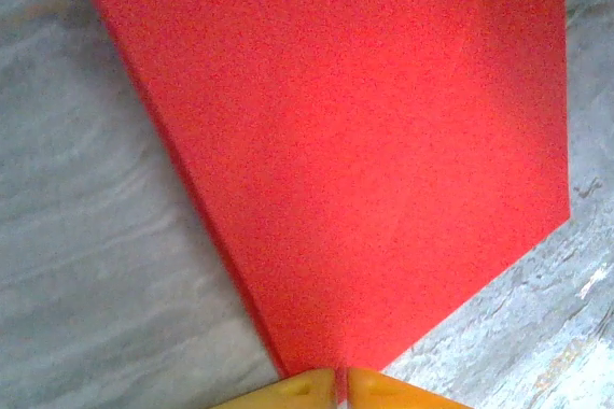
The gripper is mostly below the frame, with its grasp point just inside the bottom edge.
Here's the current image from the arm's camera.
Q1. How far must the jaws travel forward to reach the level of the red sheet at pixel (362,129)? A rough figure will do.
A1. 10 millimeters

Q2. I'm the arm. In my wrist camera, how far is the red sheet above or below where I'm pointing? A rough figure will do.
A2. Up: 55 millimeters

